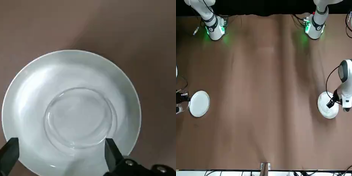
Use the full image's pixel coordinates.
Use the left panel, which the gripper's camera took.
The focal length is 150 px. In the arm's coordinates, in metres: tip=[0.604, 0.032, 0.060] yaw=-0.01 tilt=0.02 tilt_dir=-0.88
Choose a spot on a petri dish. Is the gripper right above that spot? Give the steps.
Petri dish: at (80, 118)
Where the gripper would land: (64, 122)
Gap right in the picture ≈ 0.022 m
Gap up in the picture ≈ 0.008 m
Picture right, in the arm's axes = (cos(yaw), sin(yaw)) = (cos(-0.01), sin(-0.01)) = (1.000, -0.010)
Picture up, in the arm's axes = (-sin(yaw), cos(yaw)) = (0.010, 1.000)
Move = gap right × picture right + gap up × picture up = 0.022 × (1.000, -0.010) + 0.008 × (0.010, 1.000) = (0.022, 0.008) m
Goal = tip + move = (0.604, 0.032) + (0.022, 0.008) = (0.626, 0.040) m
Length of the move = √(0.022² + 0.008²) = 0.023 m
Lined up (within 0.02 m)? 0.023 ≥ 0.02, so no
